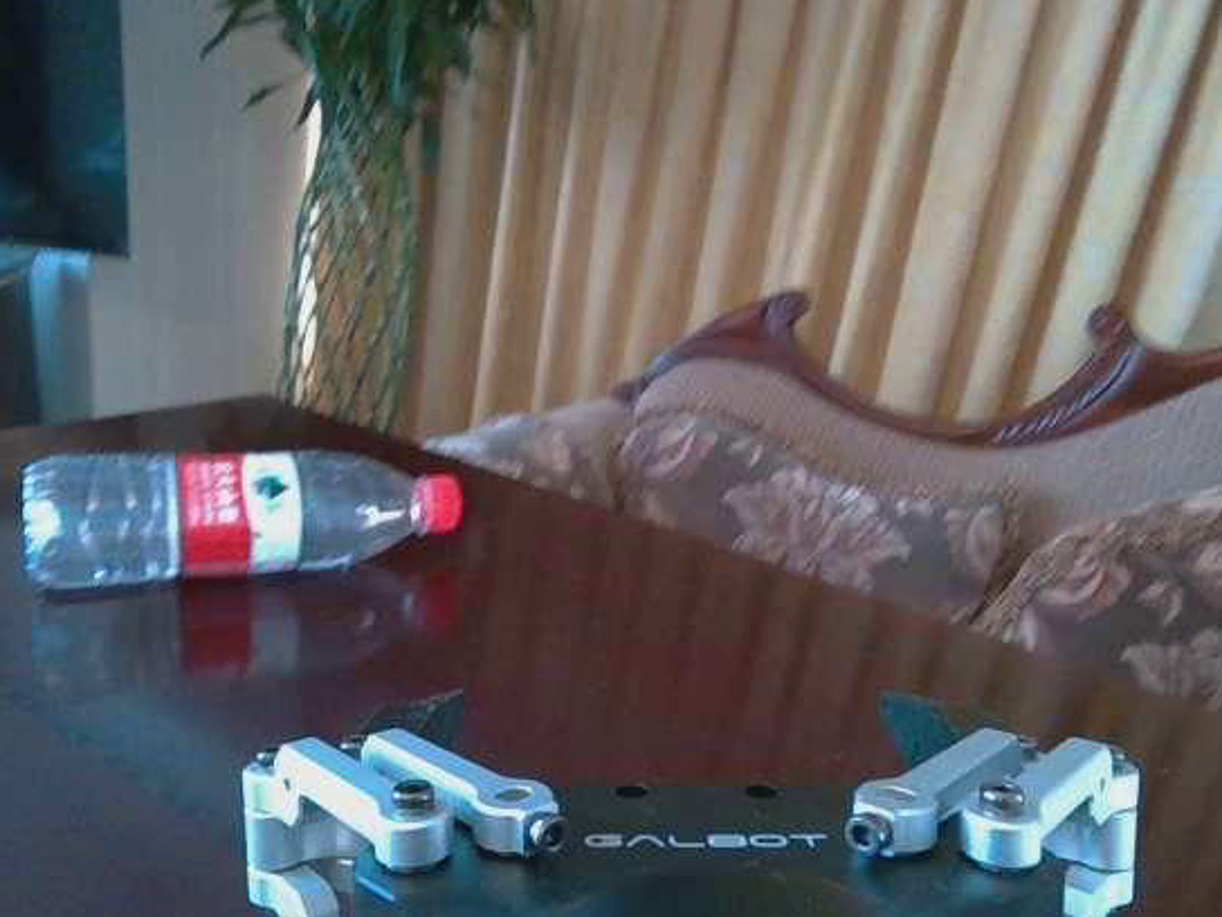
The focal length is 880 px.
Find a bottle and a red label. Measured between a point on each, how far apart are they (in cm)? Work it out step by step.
Bottle: at (111, 520), depth ~ 40.1 cm
Red label: at (210, 477), depth ~ 42.7 cm
Difference across the image ~ 3.9 cm
Depth difference = 42.7 - 40.1 = 2.6 cm
Total distance = sqrt(difference across the image**2 + depth difference**2) = sqrt(3.9**2 + 2.6**2) = 4.7 cm
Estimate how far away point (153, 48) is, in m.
2.318
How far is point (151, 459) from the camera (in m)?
0.426
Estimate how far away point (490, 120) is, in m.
2.504
